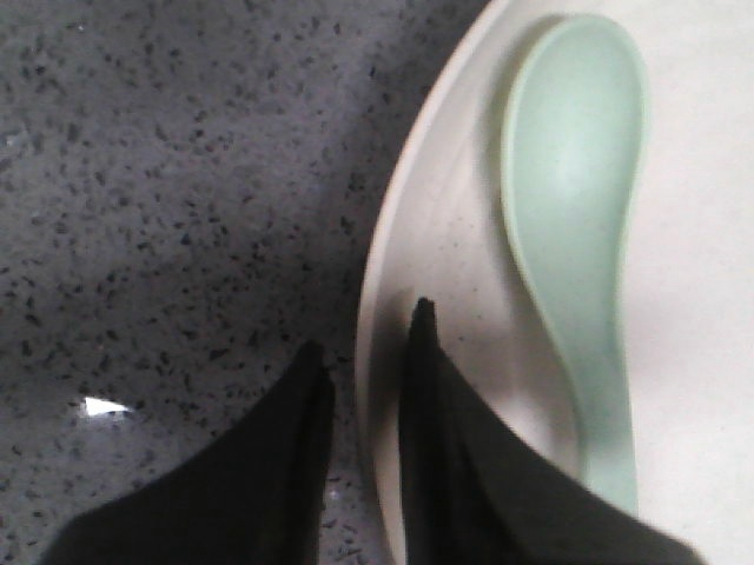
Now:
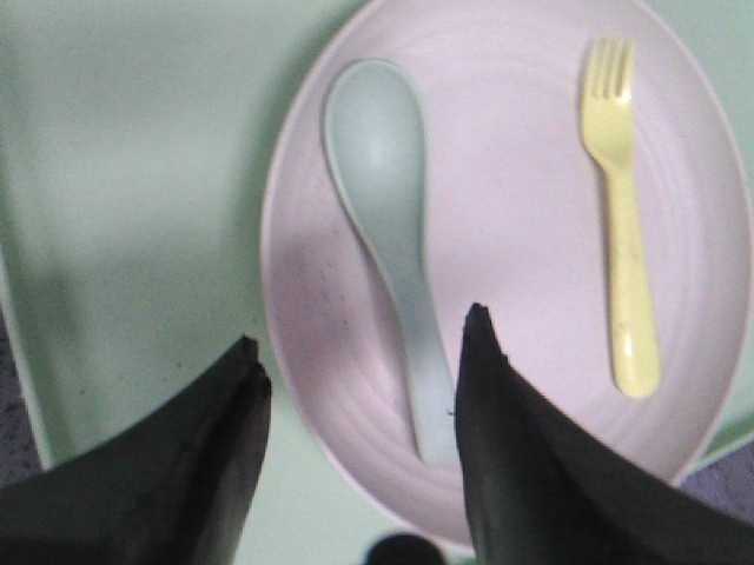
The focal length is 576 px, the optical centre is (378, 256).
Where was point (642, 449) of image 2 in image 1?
out of view
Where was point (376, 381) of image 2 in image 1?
out of view
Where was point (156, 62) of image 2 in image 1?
out of view
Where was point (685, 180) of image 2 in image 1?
out of view
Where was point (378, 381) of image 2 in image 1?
out of view
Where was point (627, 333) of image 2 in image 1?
out of view
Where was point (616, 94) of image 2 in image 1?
out of view
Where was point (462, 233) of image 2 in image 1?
out of view
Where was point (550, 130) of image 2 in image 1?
out of view
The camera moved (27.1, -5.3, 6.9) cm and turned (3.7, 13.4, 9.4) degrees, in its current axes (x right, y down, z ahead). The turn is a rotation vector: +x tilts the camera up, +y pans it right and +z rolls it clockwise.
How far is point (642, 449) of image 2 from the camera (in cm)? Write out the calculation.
In image 1: out of view, so can't triangulate
Depth ≈ 24.8 cm
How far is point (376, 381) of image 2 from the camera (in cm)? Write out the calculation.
In image 1: out of view, so can't triangulate
Depth ≈ 21.0 cm
